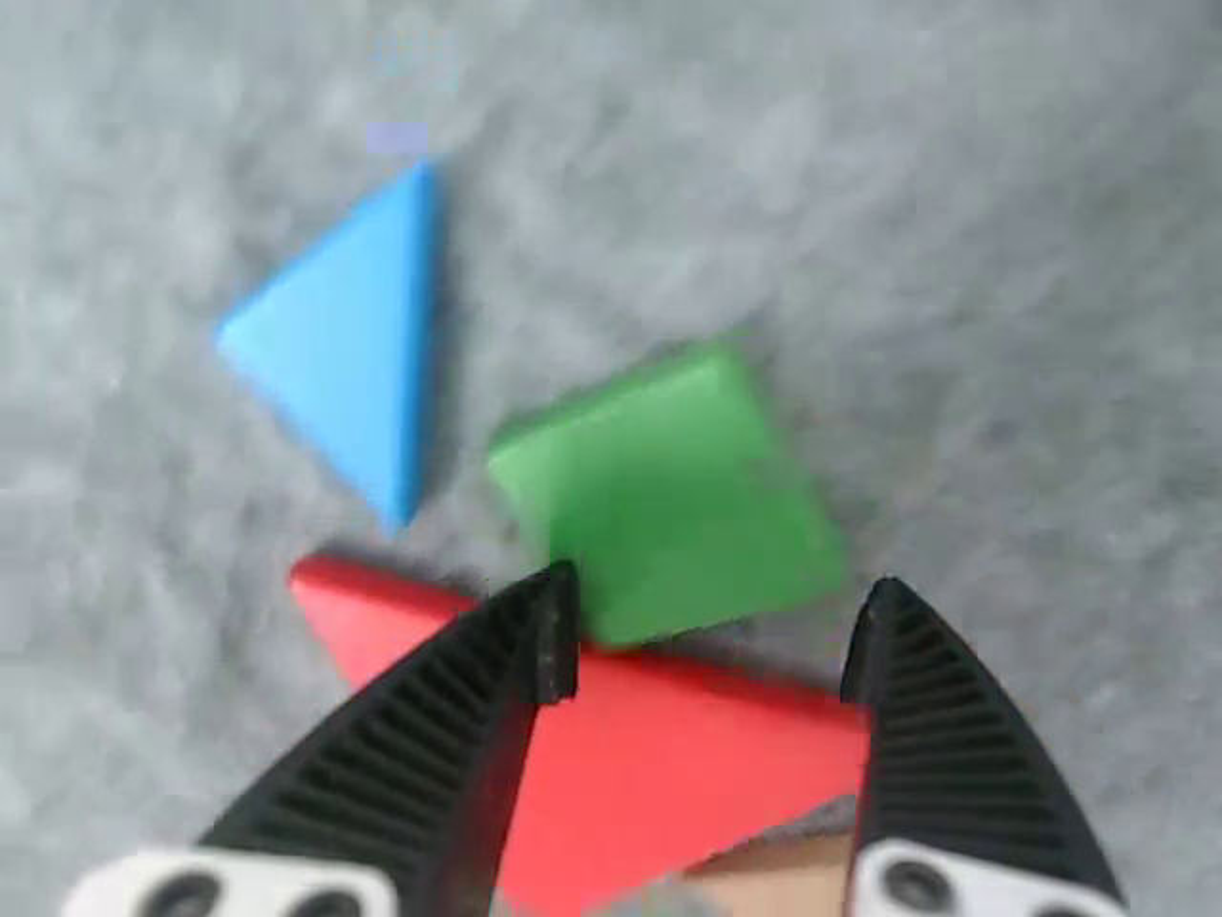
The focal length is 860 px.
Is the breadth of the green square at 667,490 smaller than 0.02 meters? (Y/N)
N

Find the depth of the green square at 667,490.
106 millimeters

